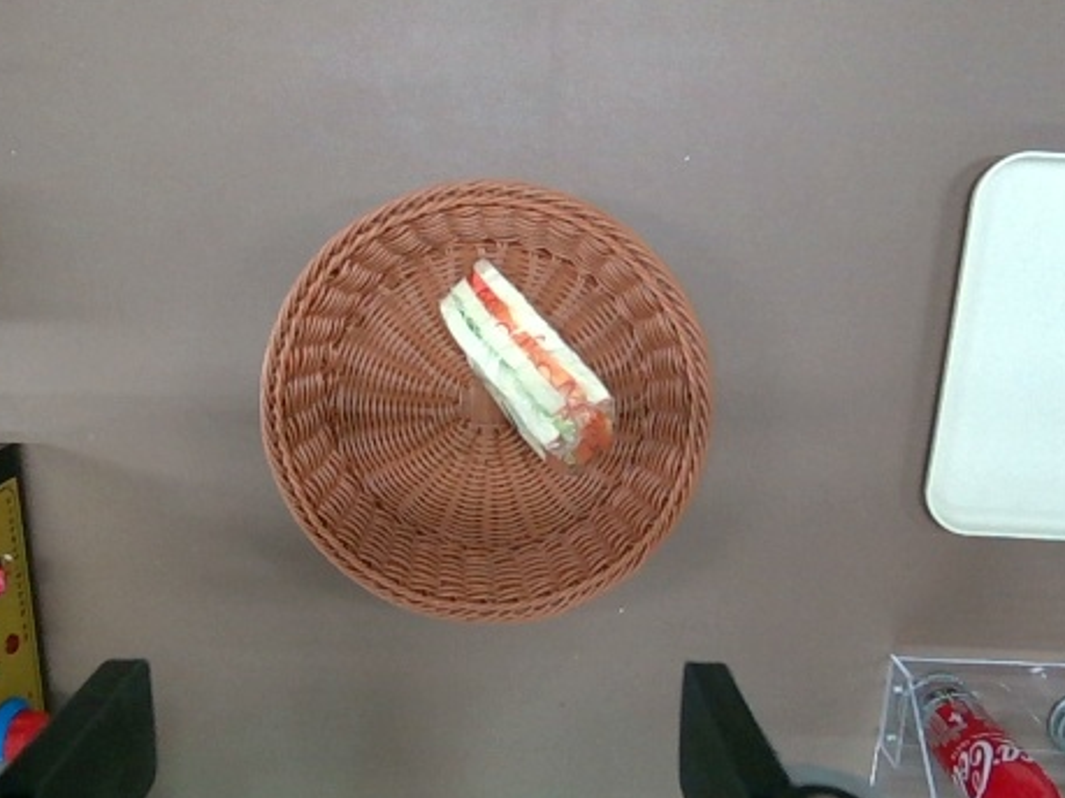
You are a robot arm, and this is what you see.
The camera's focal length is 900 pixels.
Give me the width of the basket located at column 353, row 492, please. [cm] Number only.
28.9

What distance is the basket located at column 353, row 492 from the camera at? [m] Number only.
0.634

